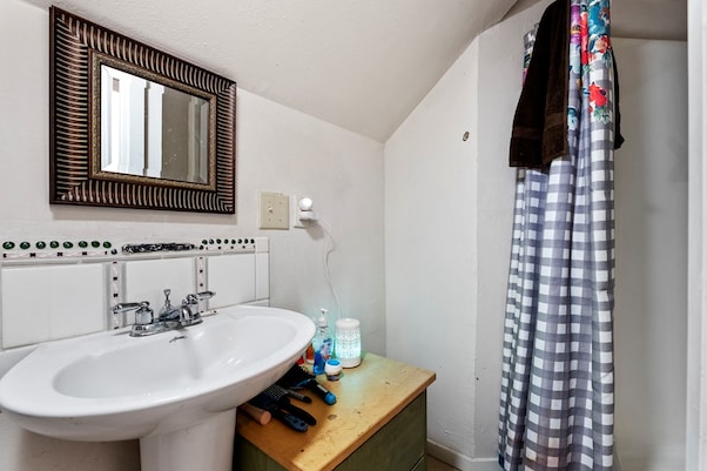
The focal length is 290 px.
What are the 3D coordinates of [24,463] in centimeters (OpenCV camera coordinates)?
(-63, 44, 58)

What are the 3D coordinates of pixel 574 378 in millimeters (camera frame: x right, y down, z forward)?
(715, 461, 913)

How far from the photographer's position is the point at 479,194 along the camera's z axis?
1139mm

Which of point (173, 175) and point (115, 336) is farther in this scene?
point (173, 175)

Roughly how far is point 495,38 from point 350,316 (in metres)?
1.30

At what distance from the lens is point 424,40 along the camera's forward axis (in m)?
1.07

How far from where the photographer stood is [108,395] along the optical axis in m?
0.56

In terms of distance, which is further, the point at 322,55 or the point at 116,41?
the point at 322,55

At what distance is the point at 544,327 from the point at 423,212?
0.65 metres

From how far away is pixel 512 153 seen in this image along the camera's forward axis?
1.00 meters

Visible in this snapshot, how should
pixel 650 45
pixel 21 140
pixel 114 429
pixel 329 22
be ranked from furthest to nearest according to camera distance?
pixel 650 45 > pixel 329 22 > pixel 21 140 > pixel 114 429

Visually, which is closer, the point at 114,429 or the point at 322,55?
the point at 114,429

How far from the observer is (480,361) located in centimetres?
116

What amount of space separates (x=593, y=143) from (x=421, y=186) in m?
0.64

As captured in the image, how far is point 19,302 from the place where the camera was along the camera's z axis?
0.56m

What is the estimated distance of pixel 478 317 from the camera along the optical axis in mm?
1158

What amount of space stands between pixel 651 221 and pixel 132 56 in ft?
5.95

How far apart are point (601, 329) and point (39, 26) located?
5.09 ft

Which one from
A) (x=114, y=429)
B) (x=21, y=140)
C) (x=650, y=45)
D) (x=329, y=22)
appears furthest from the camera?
(x=650, y=45)

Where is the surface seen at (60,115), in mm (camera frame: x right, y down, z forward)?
(-599, -246, 605)

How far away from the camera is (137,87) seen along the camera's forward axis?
0.71 metres

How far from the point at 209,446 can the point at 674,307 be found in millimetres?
1662

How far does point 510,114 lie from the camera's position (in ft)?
3.73
